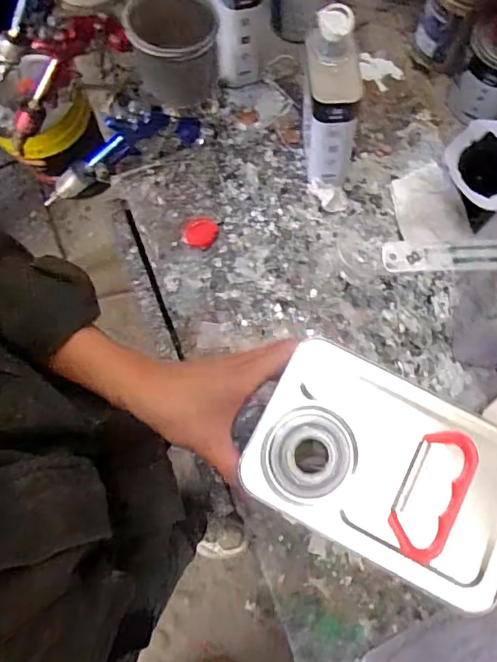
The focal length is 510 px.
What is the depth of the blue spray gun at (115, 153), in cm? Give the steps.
Edges: (45, 202), (201, 128)
Real size ≈ 25.0 cm
Size in the image = √((201 - 45)² + (202 - 128)²) = 173 px
Distance = focal length · real size / size in the image = 510 · 25.0 / 173 = 73.7 cm
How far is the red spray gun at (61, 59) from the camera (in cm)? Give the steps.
Edges: (14, 125), (123, 29)
Real size ≈ 20.7 cm
Size in the image = √((123 - 14)² + (125 - 29)²) = 145 px
Distance = focal length · real size / size in the image = 510 · 20.7 / 145 = 72.8 cm
